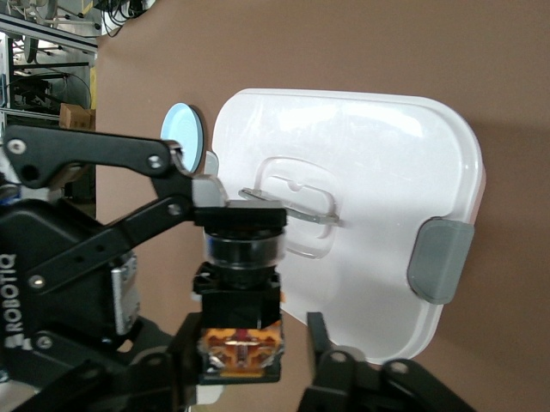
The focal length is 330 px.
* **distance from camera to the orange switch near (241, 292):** 12.3 cm
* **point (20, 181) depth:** 13.3 cm
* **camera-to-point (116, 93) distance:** 113.2 cm
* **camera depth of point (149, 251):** 95.4 cm
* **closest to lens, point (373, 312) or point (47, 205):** Point (47, 205)
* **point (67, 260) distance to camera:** 13.7 cm
